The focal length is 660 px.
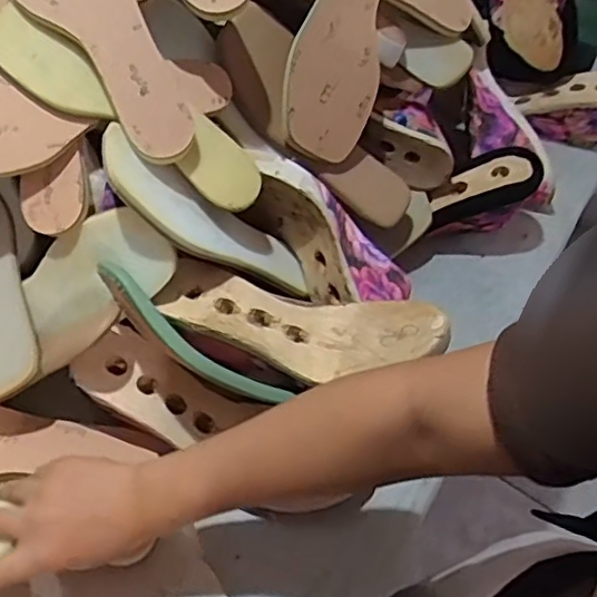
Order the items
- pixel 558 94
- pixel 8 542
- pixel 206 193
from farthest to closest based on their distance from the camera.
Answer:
pixel 558 94, pixel 206 193, pixel 8 542

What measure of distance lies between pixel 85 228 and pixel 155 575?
0.27 metres

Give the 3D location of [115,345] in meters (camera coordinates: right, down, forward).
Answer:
(-0.147, 0.038, 0.524)

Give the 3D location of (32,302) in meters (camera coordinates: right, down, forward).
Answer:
(-0.221, 0.003, 0.538)

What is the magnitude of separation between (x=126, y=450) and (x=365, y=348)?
20.6cm

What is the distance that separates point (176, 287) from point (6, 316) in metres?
0.14

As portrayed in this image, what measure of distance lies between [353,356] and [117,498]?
20.3 centimetres

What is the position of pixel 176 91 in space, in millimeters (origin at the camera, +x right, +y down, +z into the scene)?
(-96, -163, 507)

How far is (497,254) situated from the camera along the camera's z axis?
70.5 centimetres

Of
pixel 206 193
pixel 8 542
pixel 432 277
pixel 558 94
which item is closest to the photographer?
pixel 8 542

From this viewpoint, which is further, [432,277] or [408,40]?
[432,277]

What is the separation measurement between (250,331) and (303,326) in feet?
0.15

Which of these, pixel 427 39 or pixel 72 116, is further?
pixel 427 39

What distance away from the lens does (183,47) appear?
1.761ft

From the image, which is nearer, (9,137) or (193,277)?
(9,137)

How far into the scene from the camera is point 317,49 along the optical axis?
555 millimetres

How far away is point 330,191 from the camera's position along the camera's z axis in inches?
23.10

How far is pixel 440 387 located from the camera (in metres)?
0.38

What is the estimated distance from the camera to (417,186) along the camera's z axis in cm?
66.8

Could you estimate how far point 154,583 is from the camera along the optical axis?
20.26 inches

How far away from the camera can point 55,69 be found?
1.613ft

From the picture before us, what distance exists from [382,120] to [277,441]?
35.0cm

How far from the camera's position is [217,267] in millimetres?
549
